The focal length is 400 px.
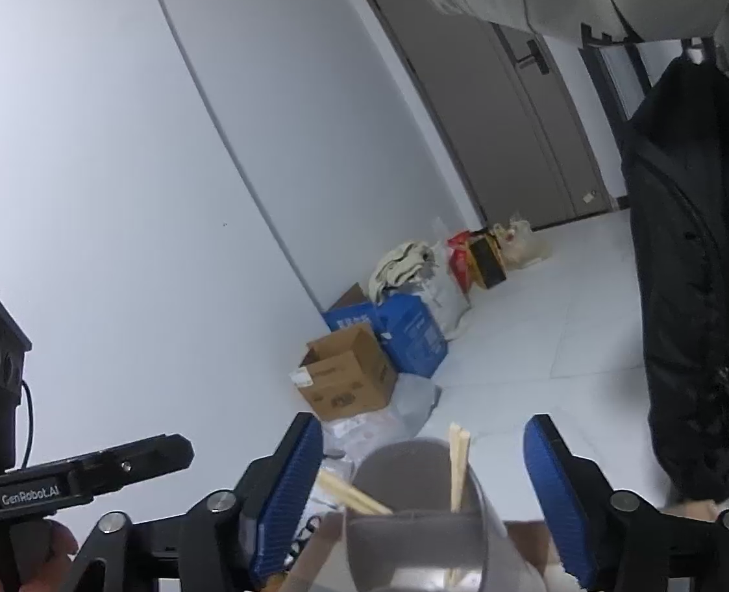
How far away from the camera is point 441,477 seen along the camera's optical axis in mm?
244

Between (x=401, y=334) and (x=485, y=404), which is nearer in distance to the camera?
(x=485, y=404)

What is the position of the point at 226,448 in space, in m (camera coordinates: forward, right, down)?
(1.105, -0.431, 0.452)

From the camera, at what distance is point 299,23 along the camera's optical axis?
5.690 ft

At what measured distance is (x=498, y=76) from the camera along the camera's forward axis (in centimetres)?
198.3

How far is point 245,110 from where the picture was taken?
1418 millimetres

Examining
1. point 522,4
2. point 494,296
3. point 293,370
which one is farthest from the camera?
point 494,296

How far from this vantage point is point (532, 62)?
1827mm

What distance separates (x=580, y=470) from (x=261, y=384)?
1258 millimetres

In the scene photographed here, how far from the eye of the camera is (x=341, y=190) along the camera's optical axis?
68.79 inches

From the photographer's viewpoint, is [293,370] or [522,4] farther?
[293,370]

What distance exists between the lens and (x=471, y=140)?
2304 millimetres

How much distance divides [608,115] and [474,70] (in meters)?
1.730

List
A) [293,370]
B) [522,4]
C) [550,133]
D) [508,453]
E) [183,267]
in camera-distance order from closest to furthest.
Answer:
[522,4] → [508,453] → [183,267] → [293,370] → [550,133]

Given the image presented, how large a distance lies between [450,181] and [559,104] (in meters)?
0.862

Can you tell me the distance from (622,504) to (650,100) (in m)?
0.353

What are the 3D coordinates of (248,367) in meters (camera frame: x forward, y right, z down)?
(1.233, -0.376, 0.223)

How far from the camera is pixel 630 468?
0.673 m

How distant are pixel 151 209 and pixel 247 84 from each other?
71.0 cm

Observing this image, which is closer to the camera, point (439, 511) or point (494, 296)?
point (439, 511)

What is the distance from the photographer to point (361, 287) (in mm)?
1692

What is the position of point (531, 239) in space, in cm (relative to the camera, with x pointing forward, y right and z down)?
(190.4, 84.7, -29.6)

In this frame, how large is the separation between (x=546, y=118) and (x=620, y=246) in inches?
35.31
